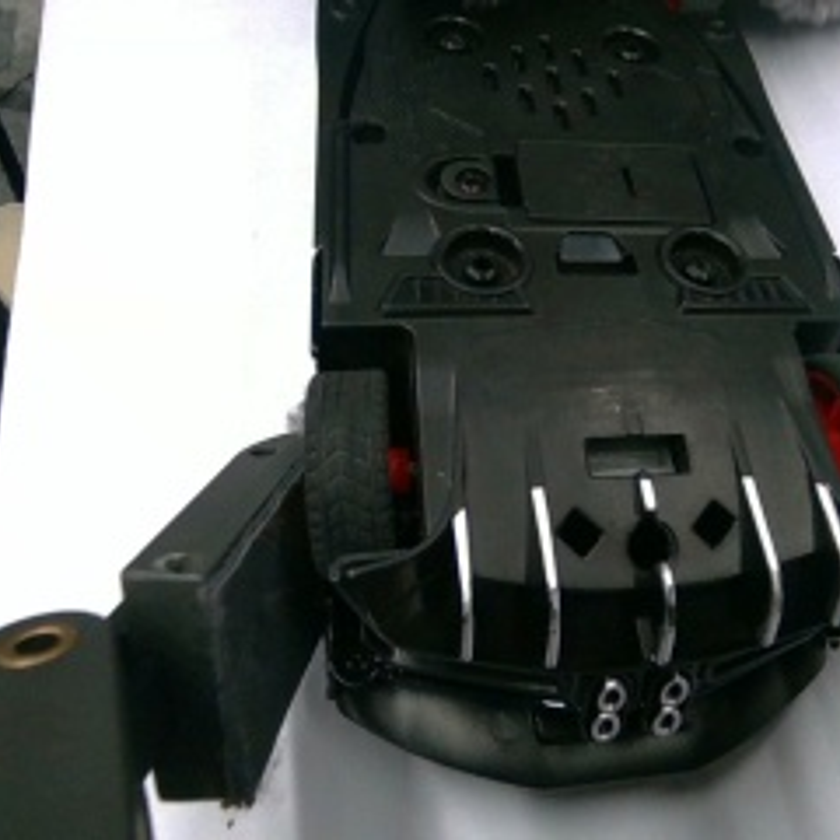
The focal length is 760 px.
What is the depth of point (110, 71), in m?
0.16
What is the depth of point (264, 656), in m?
0.07
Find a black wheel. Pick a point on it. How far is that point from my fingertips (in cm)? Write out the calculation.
Where the fingertips would meet: pixel (573, 464), depth ≈ 11.2 cm
Black wheel: pixel (348, 418), depth ≈ 7.7 cm
Forward = object depth - fingertip depth = 7.7 - 11.2 = -3.5 cm
Right of the fingertips ≈ -2.5 cm
Down from the fingertips ≈ -0.7 cm
Total distance = √(forward² + right² + down²) = √((-3.5)² + (-2.5)² + (-0.7)²) = 4.4 cm
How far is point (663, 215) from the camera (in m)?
0.09
